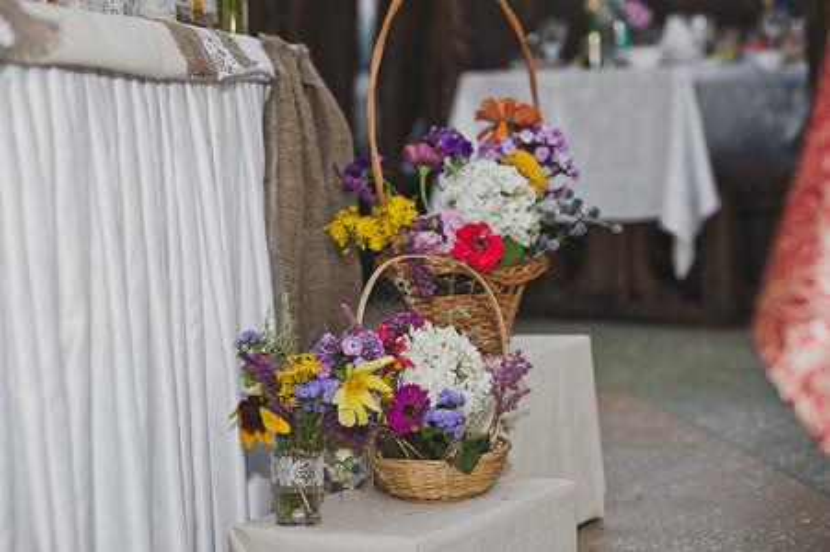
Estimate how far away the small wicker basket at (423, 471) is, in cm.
291.3
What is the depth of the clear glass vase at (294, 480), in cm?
280.3
